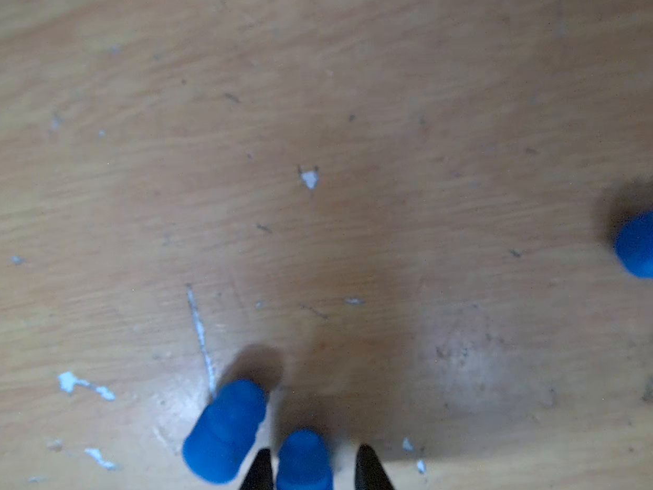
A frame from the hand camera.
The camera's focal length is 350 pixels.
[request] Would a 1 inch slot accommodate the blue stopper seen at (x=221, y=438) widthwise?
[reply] Yes.
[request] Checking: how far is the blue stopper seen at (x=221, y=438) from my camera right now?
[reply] Approximately 3.1 inches.
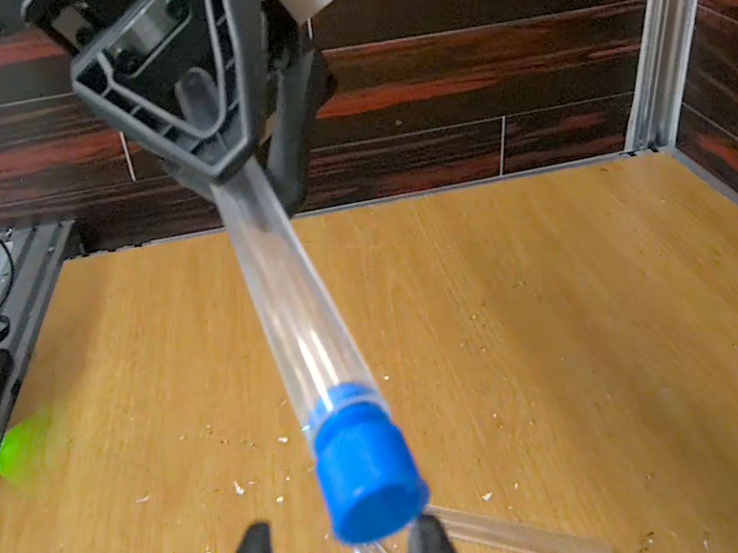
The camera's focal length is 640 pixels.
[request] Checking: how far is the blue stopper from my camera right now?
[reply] Approximately 3.9 inches.
